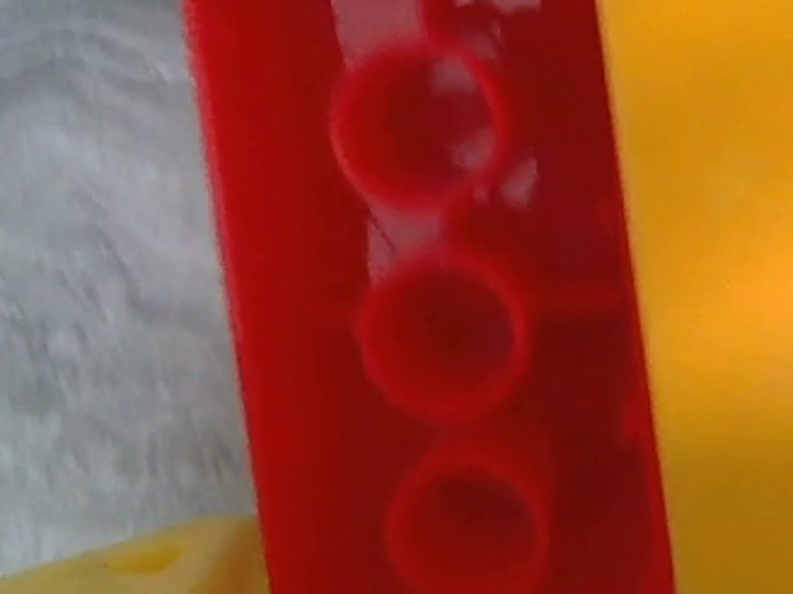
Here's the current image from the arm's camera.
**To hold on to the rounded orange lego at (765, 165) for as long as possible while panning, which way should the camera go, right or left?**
right

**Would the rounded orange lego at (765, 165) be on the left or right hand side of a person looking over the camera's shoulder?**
right

